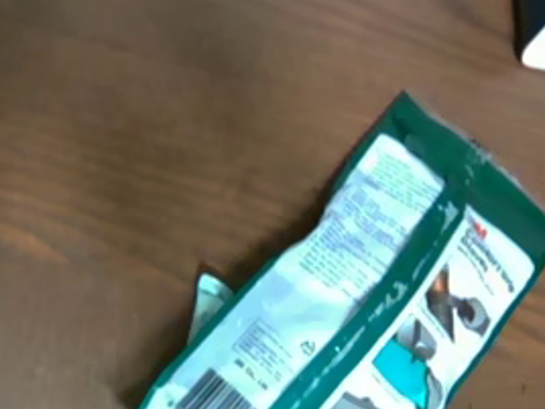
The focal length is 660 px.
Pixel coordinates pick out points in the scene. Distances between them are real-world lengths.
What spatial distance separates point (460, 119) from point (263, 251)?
16.7 centimetres

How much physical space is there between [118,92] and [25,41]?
0.068 m

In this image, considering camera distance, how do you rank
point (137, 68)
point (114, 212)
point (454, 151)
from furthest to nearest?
point (454, 151) > point (137, 68) > point (114, 212)

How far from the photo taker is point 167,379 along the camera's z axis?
338 mm

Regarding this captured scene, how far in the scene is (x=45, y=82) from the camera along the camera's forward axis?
403mm

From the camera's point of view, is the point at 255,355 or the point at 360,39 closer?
the point at 255,355

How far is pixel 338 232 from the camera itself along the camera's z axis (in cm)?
39.4

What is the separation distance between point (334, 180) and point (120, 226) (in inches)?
5.52

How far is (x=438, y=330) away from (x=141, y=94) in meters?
0.227

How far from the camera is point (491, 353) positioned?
1.426 feet

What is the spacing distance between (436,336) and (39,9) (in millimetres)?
314

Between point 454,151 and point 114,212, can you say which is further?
point 454,151

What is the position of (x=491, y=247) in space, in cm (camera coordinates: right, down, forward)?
(12.9, 2.7, 42.8)

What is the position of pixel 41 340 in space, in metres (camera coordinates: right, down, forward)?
(-0.132, 0.078, 0.360)

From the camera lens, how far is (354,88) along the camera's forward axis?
0.460 metres

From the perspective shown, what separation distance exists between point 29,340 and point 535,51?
0.381 metres

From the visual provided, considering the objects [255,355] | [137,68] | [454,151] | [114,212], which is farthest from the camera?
[454,151]

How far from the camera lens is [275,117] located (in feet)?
1.440

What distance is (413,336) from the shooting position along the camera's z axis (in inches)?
15.00

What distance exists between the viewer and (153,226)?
397 mm

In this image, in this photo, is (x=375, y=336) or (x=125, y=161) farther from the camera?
(x=125, y=161)

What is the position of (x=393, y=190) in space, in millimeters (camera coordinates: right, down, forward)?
(71, -8, 422)

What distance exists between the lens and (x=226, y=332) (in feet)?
1.165
